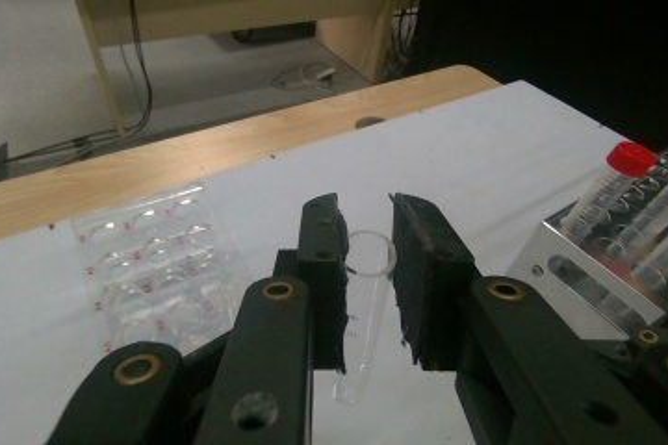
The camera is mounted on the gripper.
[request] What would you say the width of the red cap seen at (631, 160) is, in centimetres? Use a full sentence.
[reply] Width-wise, the red cap seen at (631, 160) comes in at 2.0 cm.
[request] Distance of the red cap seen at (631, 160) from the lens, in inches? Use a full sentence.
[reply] The distance from the camera to the red cap seen at (631, 160) is 8.6 in.
